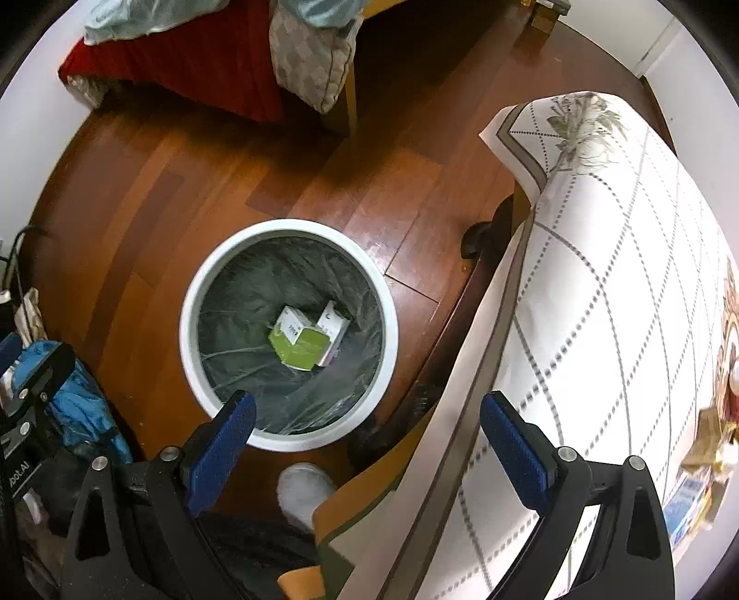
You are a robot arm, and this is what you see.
Question: distance from camera to the white cardboard box located at x=333, y=325? No need to be exact.
Answer: 50cm

Question: Locate a green-and-white cardboard box with one point.
Answer: x=300, y=341

Question: Is it the case that the spot at pixel x=515, y=104 is closer to the camera than the spot at pixel x=295, y=88?
Answer: no

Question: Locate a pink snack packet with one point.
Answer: There isn't a pink snack packet in this view.

Question: Check whether the camera can see a reddish-brown wooden floor.
Answer: yes

